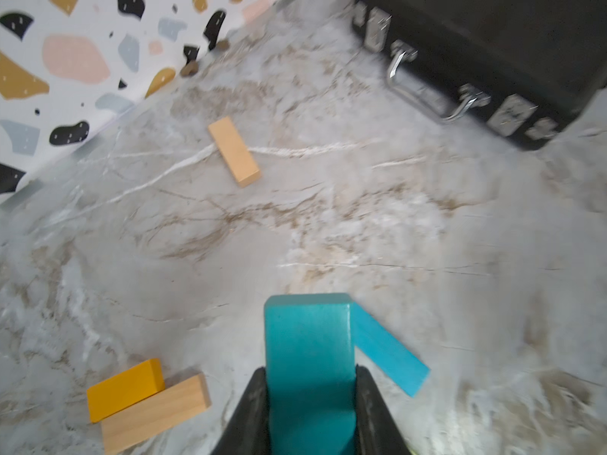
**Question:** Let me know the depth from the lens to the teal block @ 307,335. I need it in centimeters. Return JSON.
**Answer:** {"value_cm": 8.3}

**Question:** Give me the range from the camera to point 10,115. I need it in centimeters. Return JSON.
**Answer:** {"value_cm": 30.2}

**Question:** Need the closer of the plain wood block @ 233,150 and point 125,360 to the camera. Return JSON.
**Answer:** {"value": "point 125,360"}

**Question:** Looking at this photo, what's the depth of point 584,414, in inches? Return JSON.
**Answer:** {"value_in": 8.4}

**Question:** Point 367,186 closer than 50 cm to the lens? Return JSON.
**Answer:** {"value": true}

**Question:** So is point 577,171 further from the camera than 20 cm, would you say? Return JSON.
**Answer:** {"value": true}

